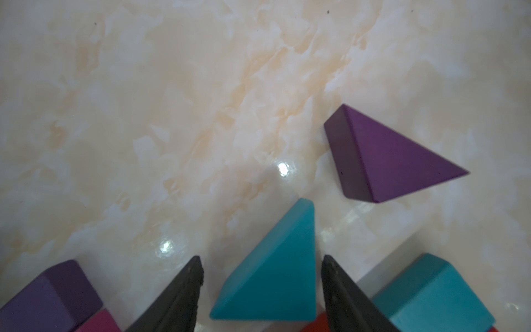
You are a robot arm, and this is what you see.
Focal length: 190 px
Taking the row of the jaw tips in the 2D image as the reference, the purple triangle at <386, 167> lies above it.
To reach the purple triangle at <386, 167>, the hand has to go right.
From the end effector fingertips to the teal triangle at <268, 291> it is 14 mm.
